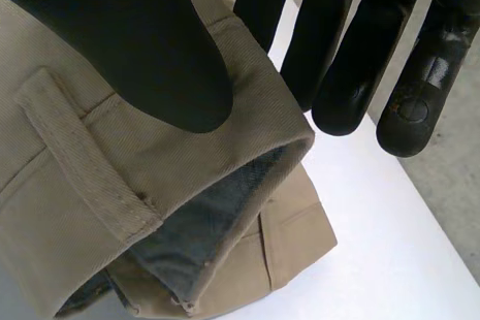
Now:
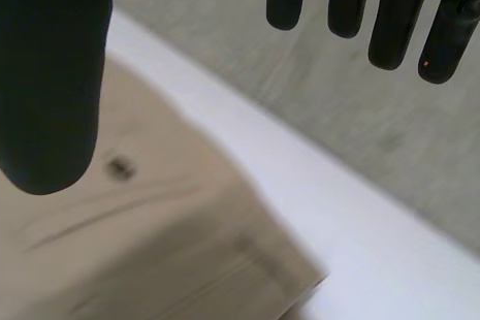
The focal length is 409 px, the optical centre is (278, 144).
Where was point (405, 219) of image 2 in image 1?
[417, 206]
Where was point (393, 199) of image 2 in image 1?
[415, 186]
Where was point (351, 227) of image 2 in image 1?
[370, 192]
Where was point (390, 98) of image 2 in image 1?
[451, 100]
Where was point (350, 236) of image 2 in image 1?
[366, 198]
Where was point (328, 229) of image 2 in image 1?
[351, 185]
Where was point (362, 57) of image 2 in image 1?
hidden
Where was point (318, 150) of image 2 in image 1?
[369, 119]
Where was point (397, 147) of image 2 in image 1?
[438, 144]
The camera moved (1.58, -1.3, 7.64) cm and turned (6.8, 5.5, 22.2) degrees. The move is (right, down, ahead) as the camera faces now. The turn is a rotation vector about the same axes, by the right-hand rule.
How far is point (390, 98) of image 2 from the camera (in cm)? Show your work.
Same point in image 1: (451, 100)
Lens distortion: small
Without the rotation = (451, 100) rotated by (-6.8, -5.5, -22.2) degrees = (387, 96)
Shift in x = 387 - 390 = -3 px, too small to triangulate
Estimated depth ≈ 58.9 cm
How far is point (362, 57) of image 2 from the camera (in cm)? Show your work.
Same point in image 1: hidden, so can't triangulate
Estimated depth ≈ 59.3 cm
